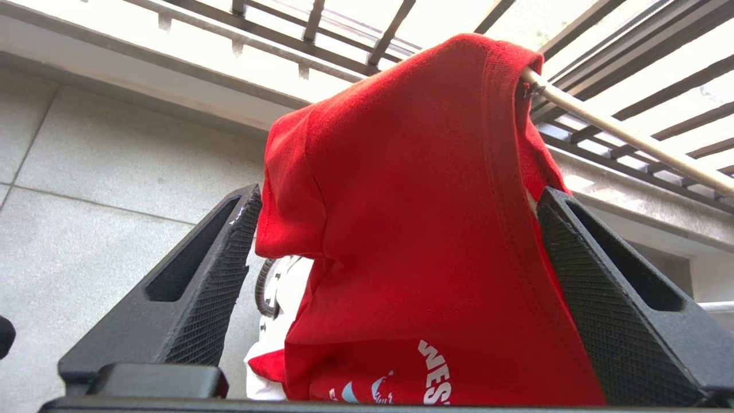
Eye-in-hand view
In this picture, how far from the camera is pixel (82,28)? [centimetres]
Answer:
57.4
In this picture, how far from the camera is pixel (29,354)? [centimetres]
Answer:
68.7
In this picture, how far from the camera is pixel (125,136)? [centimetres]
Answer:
79.1
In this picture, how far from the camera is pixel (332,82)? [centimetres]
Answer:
73.9
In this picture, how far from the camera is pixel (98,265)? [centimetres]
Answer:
74.3
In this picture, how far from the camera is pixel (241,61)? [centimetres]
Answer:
64.8
